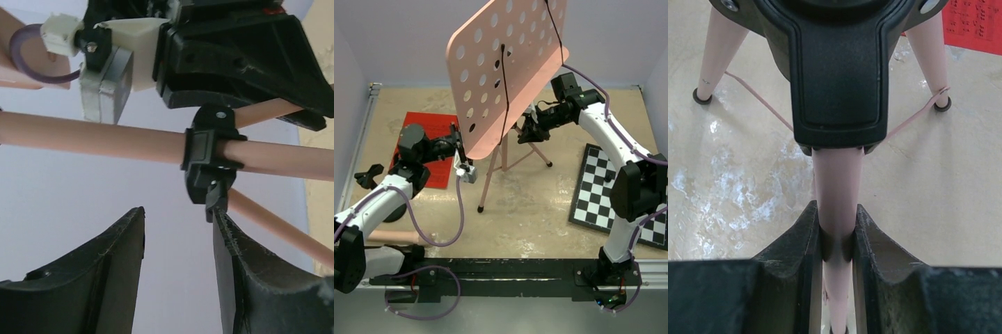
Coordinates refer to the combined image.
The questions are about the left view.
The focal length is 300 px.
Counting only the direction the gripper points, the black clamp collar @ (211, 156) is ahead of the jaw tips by 3 cm.
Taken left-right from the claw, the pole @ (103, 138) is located 4 cm to the left.
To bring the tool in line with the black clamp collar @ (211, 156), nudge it right.
